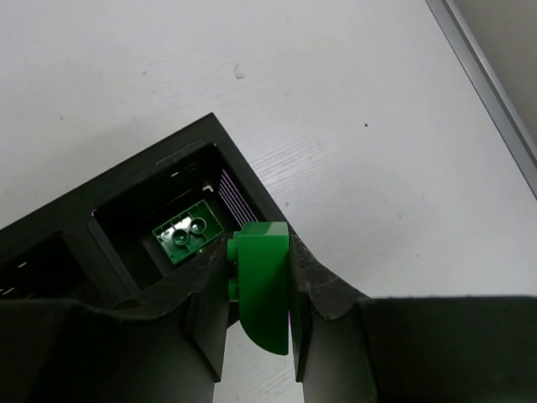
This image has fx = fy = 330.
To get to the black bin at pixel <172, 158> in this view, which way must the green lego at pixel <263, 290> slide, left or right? left
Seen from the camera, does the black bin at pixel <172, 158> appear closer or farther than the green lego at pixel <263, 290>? farther
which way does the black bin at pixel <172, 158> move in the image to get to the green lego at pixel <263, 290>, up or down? down
